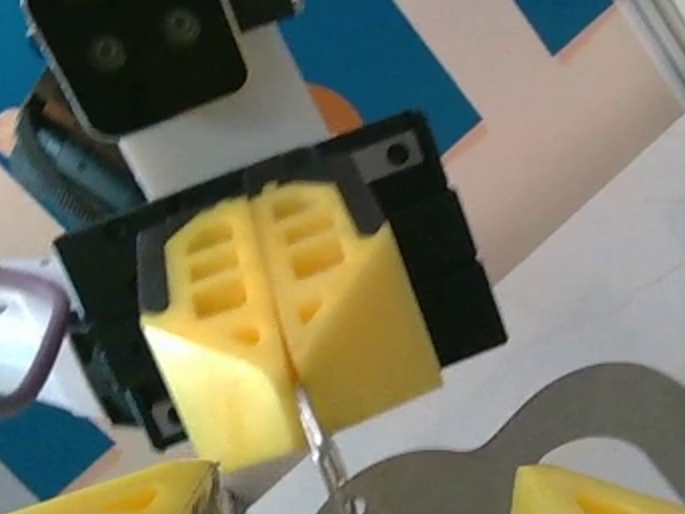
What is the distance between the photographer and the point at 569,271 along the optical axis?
0.78 meters

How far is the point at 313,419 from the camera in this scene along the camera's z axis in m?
0.13

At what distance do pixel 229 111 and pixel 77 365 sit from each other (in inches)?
6.57

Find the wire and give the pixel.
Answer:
(321,439)

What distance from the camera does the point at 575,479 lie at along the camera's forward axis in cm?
8.6

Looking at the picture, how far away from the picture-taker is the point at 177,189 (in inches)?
8.20

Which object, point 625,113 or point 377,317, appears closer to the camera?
point 377,317

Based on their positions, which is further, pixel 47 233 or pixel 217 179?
pixel 47 233

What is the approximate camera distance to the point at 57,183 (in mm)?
281

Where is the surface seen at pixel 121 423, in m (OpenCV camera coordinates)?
(-0.095, 0.071, 0.345)

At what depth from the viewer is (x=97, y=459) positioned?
0.86m

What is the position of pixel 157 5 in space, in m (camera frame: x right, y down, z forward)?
(-0.041, -0.057, 0.174)

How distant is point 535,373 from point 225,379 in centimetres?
59.5

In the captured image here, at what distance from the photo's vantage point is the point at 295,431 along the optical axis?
0.416 feet

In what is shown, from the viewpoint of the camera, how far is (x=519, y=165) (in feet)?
2.94

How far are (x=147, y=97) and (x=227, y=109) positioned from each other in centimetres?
2.3

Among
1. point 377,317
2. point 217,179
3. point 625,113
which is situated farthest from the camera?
point 625,113

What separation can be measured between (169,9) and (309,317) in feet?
0.27
